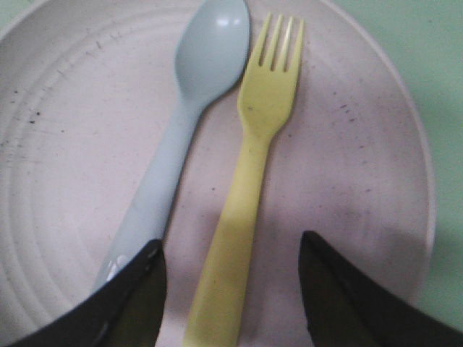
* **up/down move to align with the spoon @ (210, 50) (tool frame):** The gripper should go 6 centimeters up.
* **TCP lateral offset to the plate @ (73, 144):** 8 centimeters left.
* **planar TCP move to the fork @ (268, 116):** 1 centimeter right; 3 centimeters up.
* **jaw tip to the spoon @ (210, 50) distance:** 10 centimeters.
